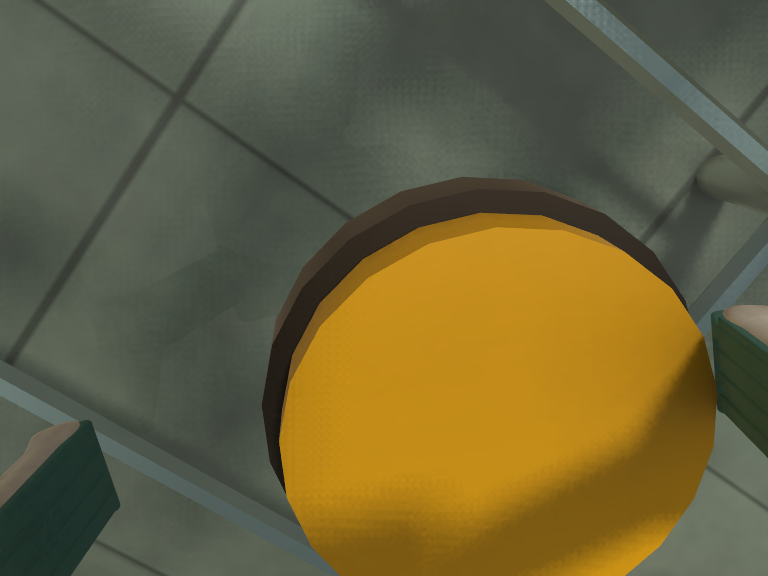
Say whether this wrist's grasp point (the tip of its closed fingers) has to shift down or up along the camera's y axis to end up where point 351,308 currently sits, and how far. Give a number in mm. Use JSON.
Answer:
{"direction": "up", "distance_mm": 25}

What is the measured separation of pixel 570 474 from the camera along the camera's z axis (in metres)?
0.166

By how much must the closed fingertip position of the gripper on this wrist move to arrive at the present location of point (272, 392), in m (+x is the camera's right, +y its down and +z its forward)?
(-0.030, -0.004, 0.002)

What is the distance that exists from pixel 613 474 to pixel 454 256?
66 mm

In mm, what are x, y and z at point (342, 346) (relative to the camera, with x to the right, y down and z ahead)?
(-9, 12, 151)

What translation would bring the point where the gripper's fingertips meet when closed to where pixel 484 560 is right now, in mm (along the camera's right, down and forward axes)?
(20, 35, 1)

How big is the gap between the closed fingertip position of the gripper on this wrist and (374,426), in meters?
0.013

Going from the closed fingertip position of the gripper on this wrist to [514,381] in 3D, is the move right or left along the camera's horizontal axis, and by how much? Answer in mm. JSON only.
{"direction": "right", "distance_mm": 25}

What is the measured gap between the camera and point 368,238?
0.534 ft

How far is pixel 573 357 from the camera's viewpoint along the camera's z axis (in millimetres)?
157

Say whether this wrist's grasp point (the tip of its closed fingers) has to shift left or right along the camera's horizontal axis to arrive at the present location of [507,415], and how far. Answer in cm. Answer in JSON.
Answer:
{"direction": "right", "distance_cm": 2.4}

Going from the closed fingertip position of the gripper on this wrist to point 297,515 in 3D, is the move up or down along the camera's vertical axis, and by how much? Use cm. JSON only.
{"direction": "down", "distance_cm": 2.2}

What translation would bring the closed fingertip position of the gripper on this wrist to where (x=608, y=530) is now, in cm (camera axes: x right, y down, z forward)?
(5.0, 2.9, 0.2)

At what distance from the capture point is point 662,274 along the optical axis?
172 mm

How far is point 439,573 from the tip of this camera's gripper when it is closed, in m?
0.040

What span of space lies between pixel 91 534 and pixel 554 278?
0.386 ft

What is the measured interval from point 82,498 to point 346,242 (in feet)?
0.273

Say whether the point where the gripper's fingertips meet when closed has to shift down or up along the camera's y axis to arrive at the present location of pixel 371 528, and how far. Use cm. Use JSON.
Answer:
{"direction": "down", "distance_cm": 2.6}

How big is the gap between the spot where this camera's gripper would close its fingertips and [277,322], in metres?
0.038

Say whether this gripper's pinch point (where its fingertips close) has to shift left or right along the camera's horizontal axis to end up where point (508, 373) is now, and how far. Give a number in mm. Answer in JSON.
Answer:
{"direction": "right", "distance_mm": 24}
